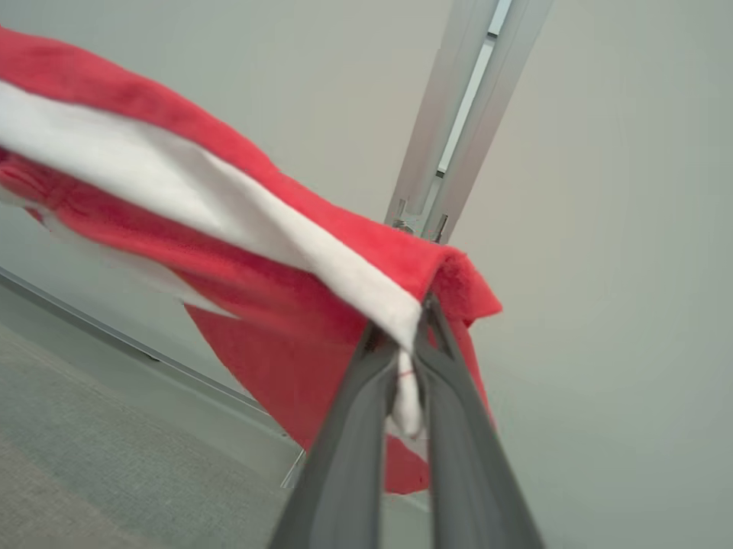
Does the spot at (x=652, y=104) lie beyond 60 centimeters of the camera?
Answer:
No.
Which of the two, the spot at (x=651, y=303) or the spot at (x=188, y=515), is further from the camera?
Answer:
The spot at (x=651, y=303).
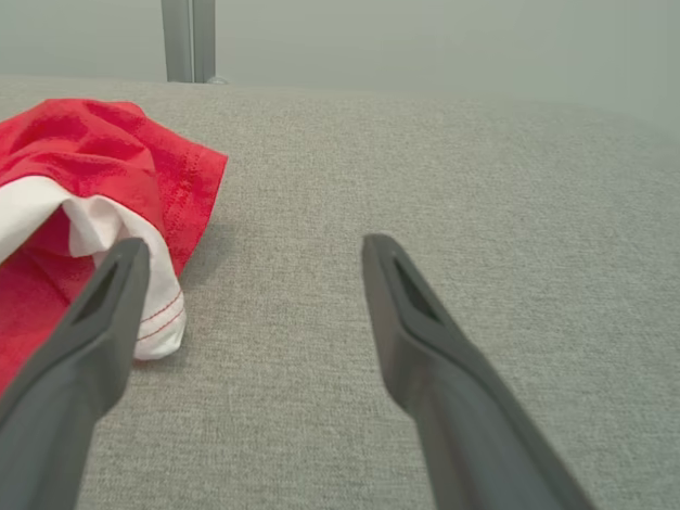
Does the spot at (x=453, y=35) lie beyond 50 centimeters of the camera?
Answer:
Yes.
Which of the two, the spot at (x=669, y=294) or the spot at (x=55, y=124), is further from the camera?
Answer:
The spot at (x=669, y=294).
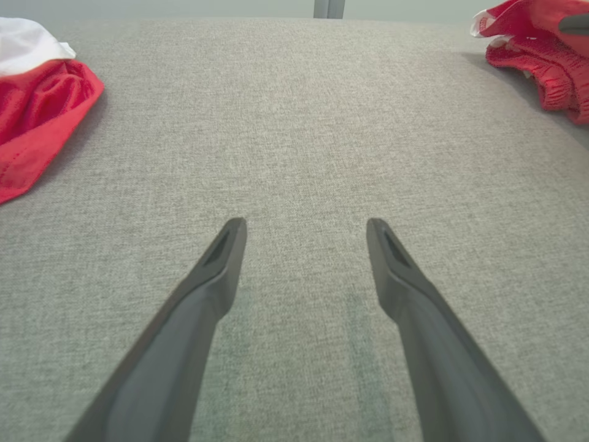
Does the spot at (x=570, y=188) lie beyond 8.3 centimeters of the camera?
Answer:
Yes.
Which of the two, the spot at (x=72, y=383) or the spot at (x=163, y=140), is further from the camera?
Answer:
The spot at (x=163, y=140).
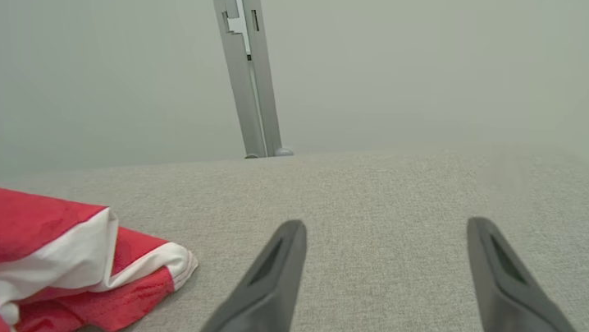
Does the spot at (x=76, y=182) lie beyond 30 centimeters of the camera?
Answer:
Yes.
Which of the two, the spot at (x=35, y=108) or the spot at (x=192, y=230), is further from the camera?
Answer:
The spot at (x=35, y=108).
